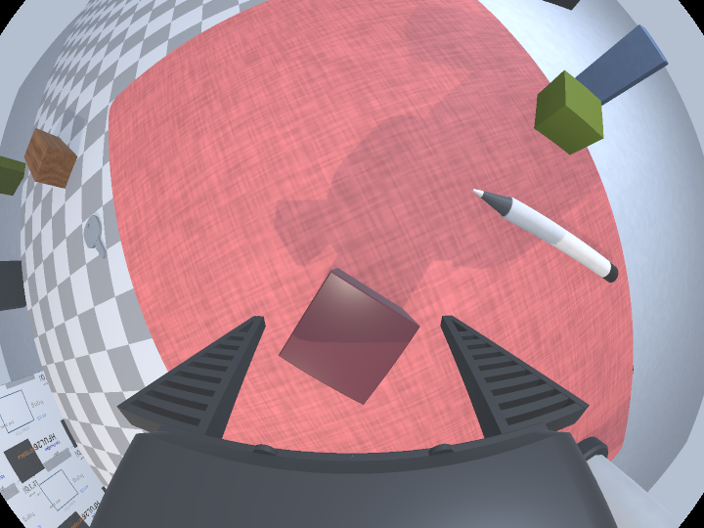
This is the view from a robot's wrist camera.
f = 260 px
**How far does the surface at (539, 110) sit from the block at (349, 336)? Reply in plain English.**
Estimated: 200 mm.

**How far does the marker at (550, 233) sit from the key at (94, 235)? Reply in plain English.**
Estimated: 333 mm.

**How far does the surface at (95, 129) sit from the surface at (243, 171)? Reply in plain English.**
Estimated: 204 mm.

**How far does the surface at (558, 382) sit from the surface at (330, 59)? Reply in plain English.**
Estimated: 286 mm.

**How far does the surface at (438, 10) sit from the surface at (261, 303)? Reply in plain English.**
Estimated: 268 mm.

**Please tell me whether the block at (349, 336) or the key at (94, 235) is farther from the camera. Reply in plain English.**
The key lies farther out.

